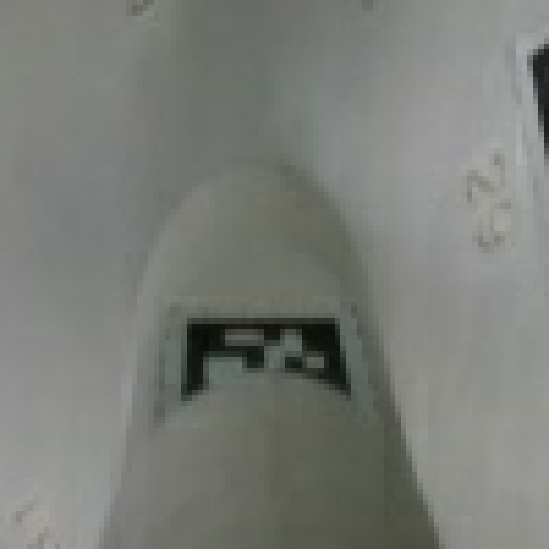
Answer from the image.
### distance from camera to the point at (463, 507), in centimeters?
Somewhere near 15.5 centimeters.

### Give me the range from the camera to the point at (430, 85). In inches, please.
I'd say 5.6 inches.

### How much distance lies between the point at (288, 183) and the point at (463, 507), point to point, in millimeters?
Straight line: 46 millimeters.

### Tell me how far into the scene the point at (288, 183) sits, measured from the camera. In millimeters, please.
The depth is 141 millimeters.

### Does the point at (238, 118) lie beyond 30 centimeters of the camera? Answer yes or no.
No

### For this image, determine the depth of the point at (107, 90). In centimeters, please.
Its depth is about 14.0 centimeters.

